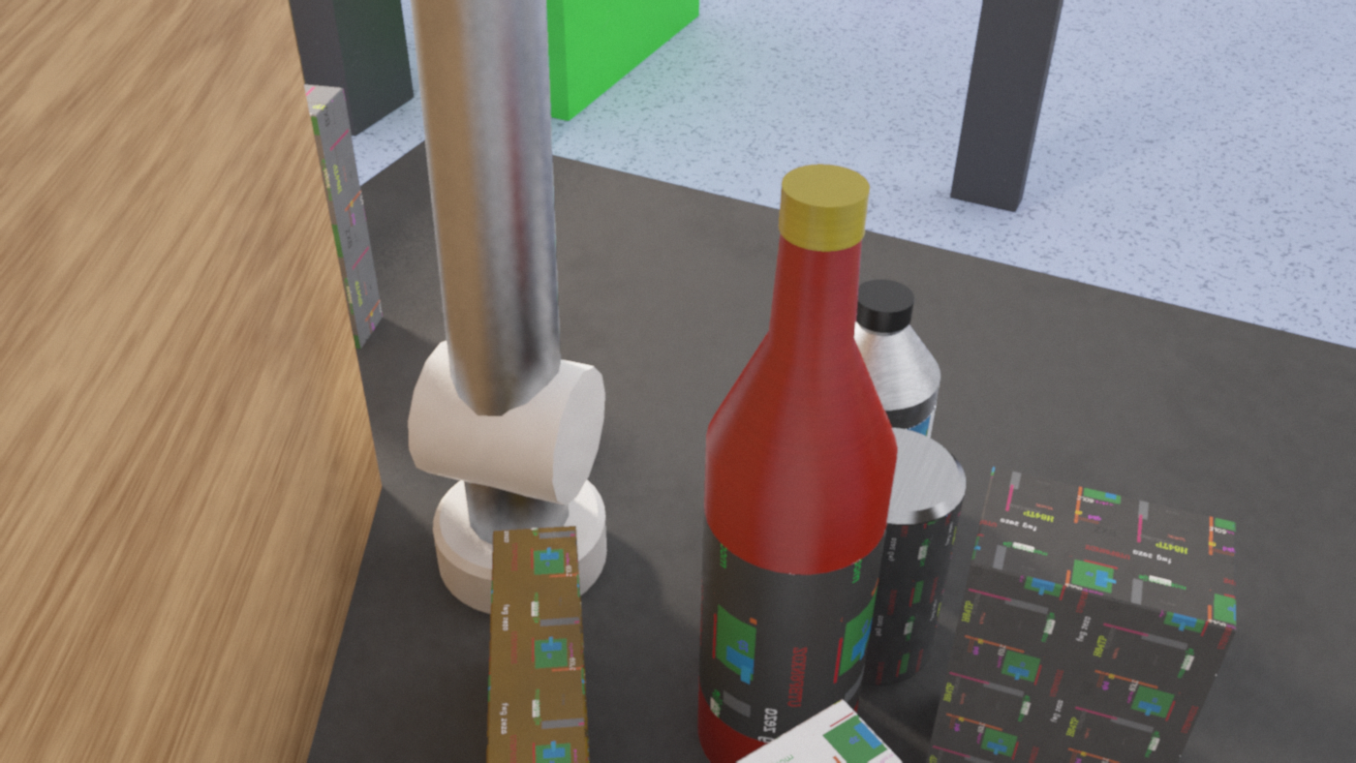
The z-distance from the camera to point (350,272) is 81 centimetres.
Of the two, point (322,412) and the bottle @ (795,489), the farther is point (322,412).
Point (888,583) lies at roughly 57 centimetres from the camera.
The real-world distance between point (888,583) and the bottle @ (795,489) is approximately 14 centimetres.
Along the camera's viewing axis, point (1289,247) is 236 centimetres out.
Depth-wise, of point (800,656) and point (603,753), the nearer is point (800,656).
